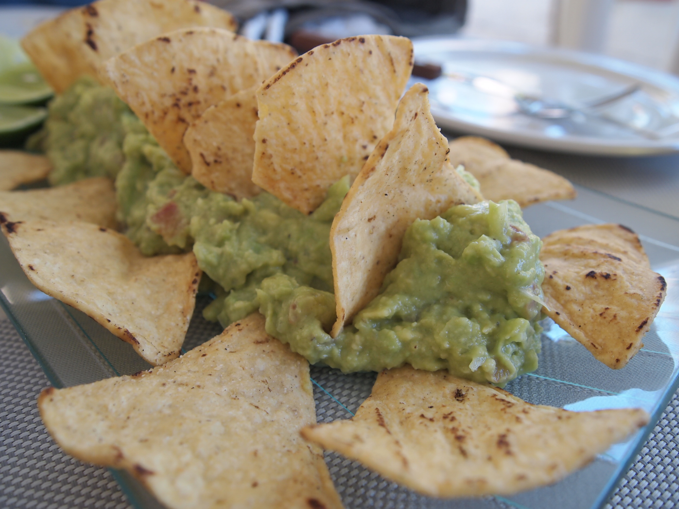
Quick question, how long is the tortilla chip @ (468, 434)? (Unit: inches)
About 3 in

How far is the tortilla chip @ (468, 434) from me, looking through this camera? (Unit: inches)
About 7 in

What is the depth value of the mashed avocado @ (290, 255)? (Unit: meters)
About 0.23 m

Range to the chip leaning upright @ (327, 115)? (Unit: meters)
About 0.23 m

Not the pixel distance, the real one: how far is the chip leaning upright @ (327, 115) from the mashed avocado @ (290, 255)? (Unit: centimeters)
About 4 cm

